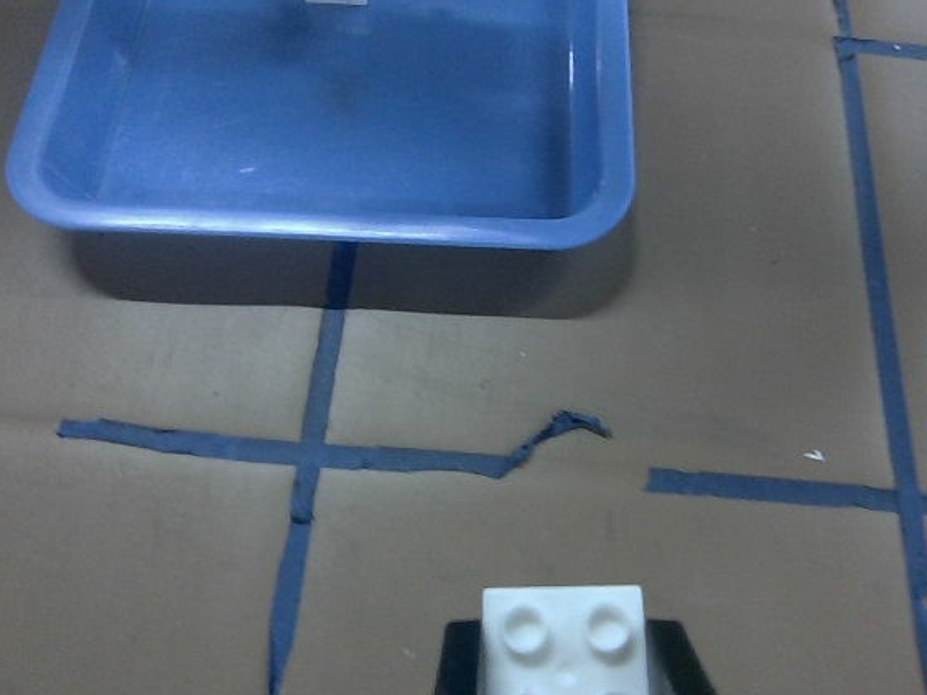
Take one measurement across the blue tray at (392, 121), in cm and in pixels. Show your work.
Physical size ≈ 26.3 cm
Edge pixels: (20, 123), (631, 123)
Size in the image = 631 − 20 = 611 px
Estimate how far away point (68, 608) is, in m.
0.282
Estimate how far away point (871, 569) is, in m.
0.295
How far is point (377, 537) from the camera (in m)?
0.295
